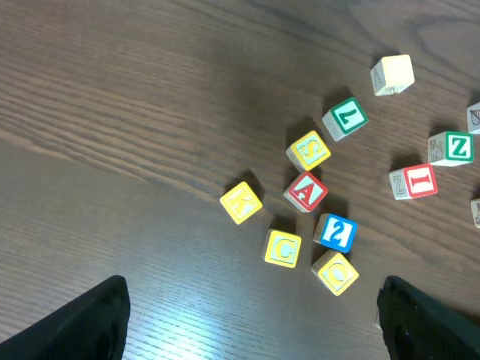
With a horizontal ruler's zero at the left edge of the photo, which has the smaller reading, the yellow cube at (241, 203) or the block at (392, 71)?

the yellow cube

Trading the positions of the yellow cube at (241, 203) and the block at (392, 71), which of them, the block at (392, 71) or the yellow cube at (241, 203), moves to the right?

the yellow cube

